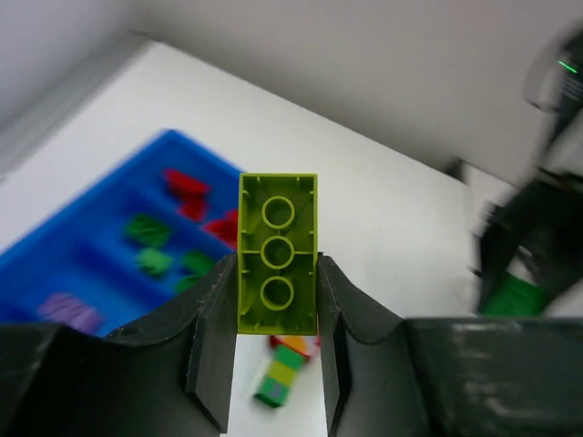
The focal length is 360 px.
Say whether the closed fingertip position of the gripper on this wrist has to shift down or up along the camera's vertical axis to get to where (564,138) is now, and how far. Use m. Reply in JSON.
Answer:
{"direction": "up", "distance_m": 0.082}

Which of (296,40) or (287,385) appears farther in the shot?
(296,40)

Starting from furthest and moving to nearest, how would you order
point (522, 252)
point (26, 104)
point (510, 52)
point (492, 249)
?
1. point (510, 52)
2. point (26, 104)
3. point (492, 249)
4. point (522, 252)

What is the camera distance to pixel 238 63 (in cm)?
73.3

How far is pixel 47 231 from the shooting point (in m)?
0.338

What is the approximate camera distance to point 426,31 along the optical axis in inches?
23.94

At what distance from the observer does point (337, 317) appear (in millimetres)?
83

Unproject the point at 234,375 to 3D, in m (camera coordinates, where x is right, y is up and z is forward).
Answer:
(-0.068, -0.177, 0.400)

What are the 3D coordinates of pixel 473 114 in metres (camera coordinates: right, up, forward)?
(0.353, 0.207, 0.702)

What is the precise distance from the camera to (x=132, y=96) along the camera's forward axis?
1.903 feet

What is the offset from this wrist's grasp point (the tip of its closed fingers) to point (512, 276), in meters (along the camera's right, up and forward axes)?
(0.183, -0.028, 0.137)

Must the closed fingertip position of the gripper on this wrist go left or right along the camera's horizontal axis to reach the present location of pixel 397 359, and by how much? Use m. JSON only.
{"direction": "right", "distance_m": 0.019}

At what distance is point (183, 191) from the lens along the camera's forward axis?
0.476 metres

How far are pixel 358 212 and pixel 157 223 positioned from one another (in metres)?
0.323

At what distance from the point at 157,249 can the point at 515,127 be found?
69.8 centimetres

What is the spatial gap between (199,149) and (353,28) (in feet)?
1.246

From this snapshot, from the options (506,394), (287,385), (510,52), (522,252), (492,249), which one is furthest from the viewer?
(510,52)

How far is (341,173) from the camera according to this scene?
2.119 feet

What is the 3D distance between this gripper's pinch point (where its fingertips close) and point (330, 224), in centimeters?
42.6

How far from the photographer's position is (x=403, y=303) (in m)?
0.532

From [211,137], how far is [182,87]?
122 mm

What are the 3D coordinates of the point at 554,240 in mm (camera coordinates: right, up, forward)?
(202, -17, 276)

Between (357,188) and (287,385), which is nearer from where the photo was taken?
(287,385)

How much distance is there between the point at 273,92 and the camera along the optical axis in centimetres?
76.4

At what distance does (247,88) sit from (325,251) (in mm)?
365

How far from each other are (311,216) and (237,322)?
0.169 ft

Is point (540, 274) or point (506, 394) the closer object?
point (506, 394)
